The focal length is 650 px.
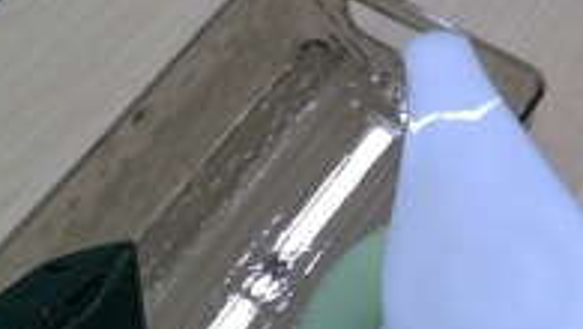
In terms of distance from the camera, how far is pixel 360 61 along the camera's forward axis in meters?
0.392

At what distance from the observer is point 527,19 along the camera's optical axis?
1.269 ft

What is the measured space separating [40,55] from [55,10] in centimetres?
3.4

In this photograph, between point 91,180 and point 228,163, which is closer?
point 91,180

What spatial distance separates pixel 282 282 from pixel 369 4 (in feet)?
0.492

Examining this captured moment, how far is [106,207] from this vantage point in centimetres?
33.9

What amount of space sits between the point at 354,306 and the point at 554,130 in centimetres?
25.0

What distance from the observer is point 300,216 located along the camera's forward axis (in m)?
0.360

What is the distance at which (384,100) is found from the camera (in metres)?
0.382

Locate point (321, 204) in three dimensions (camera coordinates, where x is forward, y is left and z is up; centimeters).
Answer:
(36.1, -1.8, -2.3)

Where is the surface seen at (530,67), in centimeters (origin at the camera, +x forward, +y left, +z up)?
(28.5, -10.8, 4.4)

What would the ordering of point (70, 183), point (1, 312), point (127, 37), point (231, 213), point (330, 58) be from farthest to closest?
point (127, 37) → point (330, 58) → point (231, 213) → point (70, 183) → point (1, 312)

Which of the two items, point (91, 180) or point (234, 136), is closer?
point (91, 180)

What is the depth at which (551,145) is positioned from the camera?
34.8 cm

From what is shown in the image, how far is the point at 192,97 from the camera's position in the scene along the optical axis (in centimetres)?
35.0

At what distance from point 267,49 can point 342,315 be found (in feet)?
0.833

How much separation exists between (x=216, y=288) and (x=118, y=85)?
14.9cm

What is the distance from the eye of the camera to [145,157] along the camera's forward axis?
342mm

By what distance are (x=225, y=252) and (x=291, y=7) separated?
0.140 metres

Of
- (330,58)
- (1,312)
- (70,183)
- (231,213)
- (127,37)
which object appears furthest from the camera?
(127,37)

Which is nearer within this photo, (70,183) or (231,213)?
(70,183)

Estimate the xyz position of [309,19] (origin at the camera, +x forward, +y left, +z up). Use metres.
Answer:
(0.390, -0.012, 0.083)

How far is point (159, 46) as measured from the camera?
16.99 inches
